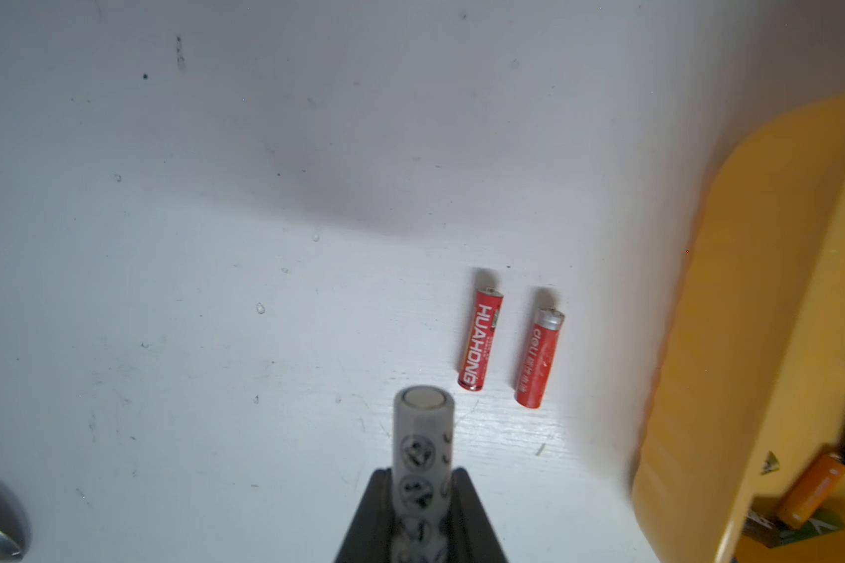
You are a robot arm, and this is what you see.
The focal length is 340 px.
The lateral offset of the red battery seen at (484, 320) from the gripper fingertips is 1.1 inches right.
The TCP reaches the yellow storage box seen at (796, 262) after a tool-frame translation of 4.8 inches right, 1.9 inches up and 1.5 inches forward.
